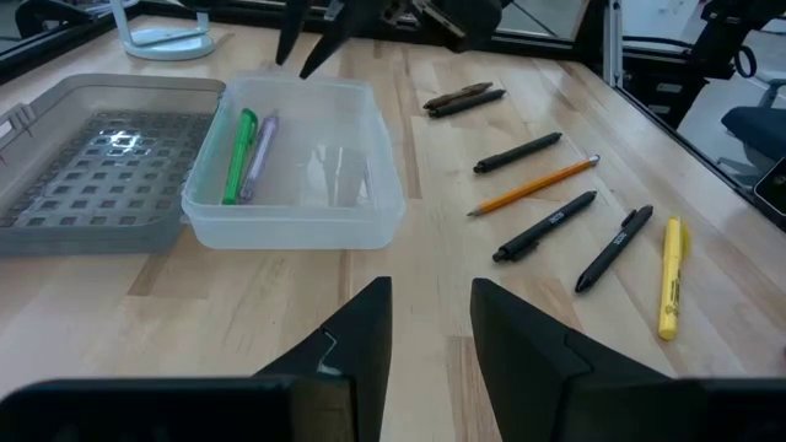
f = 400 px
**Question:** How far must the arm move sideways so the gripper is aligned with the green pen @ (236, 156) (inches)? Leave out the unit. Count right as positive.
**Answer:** -5.5

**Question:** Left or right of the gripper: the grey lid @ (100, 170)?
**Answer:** left

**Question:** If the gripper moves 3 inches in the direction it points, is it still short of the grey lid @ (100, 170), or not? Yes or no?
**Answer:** yes

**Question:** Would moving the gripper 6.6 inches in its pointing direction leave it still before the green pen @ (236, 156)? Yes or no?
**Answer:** yes

